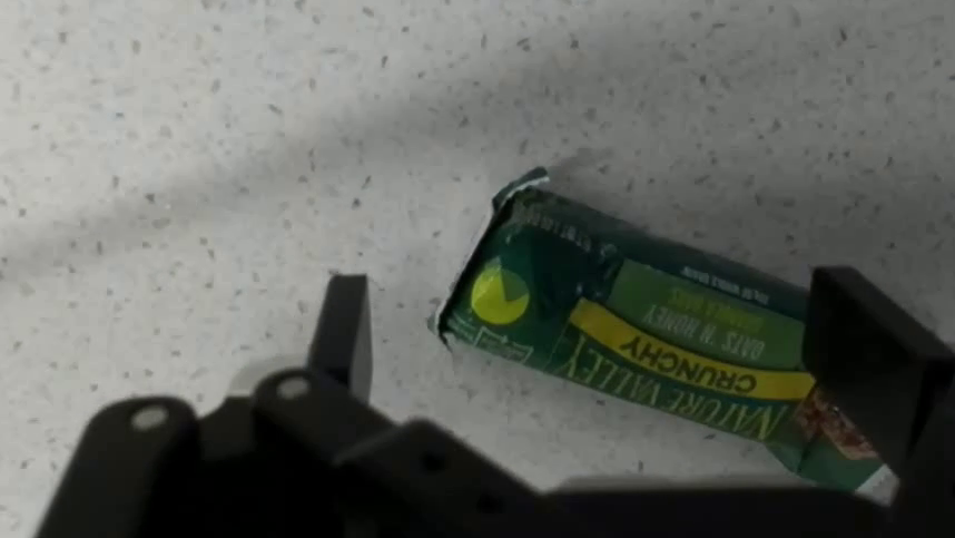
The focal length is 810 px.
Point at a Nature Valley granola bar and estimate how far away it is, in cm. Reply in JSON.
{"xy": [661, 335], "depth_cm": 19.5}
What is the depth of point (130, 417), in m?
0.107
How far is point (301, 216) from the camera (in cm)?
20.7
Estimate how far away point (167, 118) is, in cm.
19.7
